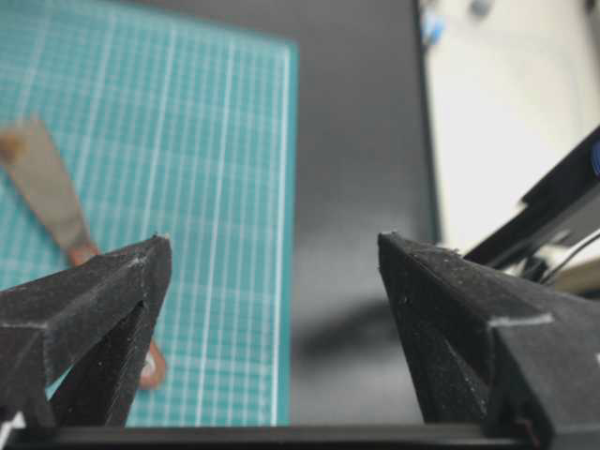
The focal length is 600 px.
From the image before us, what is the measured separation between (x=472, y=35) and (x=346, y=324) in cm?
37.3

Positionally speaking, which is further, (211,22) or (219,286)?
(211,22)

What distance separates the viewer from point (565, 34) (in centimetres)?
68.7

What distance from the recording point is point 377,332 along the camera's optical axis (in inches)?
17.43

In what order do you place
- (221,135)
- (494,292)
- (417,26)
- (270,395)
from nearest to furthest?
(494,292)
(270,395)
(221,135)
(417,26)

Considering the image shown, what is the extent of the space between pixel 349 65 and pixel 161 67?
17.8 centimetres

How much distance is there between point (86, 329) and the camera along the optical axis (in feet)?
0.325

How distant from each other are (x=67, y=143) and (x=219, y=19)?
19.3 cm

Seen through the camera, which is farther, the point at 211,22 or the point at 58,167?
the point at 211,22

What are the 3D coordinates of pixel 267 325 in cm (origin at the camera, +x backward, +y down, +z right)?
(-42.0, 7.4, -1.5)

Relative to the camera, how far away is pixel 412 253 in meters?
0.129

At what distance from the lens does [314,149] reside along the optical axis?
0.505 metres

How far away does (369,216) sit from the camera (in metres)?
0.489

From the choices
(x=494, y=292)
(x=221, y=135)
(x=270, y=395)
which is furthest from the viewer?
(x=221, y=135)

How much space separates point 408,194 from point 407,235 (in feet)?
0.136

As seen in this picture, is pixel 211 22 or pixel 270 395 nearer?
pixel 270 395

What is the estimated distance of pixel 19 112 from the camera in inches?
17.29

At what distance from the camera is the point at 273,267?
44.2 cm

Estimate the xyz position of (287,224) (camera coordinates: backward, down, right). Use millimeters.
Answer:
(-463, 3, -1)

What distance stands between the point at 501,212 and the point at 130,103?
13.02 inches

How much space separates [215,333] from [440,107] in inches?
12.47

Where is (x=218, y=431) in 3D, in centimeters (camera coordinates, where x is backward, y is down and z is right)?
(-7.2, 2.5, -0.8)

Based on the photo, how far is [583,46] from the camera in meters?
0.686
